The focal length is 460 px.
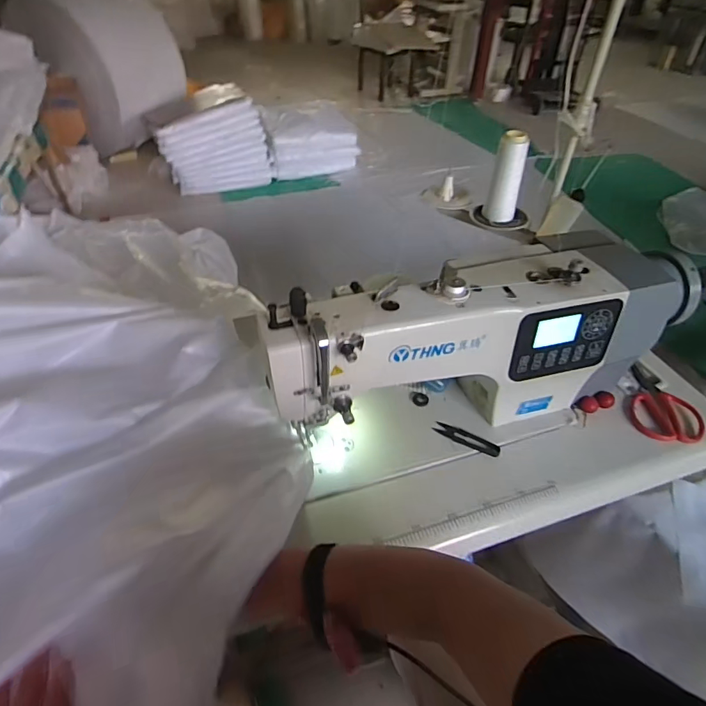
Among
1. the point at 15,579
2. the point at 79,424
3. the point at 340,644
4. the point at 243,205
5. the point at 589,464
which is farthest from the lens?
the point at 243,205

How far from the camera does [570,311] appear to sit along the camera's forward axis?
1.906 feet

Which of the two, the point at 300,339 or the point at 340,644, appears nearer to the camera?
the point at 340,644

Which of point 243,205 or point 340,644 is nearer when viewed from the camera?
point 340,644

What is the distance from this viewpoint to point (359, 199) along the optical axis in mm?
2794

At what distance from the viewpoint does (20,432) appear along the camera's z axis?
56.7cm

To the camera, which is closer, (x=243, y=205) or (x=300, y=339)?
(x=300, y=339)

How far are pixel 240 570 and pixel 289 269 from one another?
2190 mm

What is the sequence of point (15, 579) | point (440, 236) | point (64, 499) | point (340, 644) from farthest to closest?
point (440, 236) → point (64, 499) → point (15, 579) → point (340, 644)

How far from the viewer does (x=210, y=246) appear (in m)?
1.916

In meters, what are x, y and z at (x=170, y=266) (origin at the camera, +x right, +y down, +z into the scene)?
(-0.558, -0.263, 1.413)

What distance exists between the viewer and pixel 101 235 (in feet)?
4.702

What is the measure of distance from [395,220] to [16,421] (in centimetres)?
223.2

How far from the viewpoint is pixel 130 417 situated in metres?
0.602

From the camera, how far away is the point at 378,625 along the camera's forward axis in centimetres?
44.5

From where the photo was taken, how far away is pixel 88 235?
1413mm

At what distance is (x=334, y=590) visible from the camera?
43.9cm

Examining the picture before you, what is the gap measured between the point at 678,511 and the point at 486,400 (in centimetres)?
48.0

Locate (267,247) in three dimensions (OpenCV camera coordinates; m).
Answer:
(-0.472, -0.581, 2.556)

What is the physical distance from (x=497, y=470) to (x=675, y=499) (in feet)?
1.516

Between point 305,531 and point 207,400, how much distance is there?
21.4cm

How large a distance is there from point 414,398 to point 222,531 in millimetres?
382

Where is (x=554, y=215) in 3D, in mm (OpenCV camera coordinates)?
(401, -274, 923)
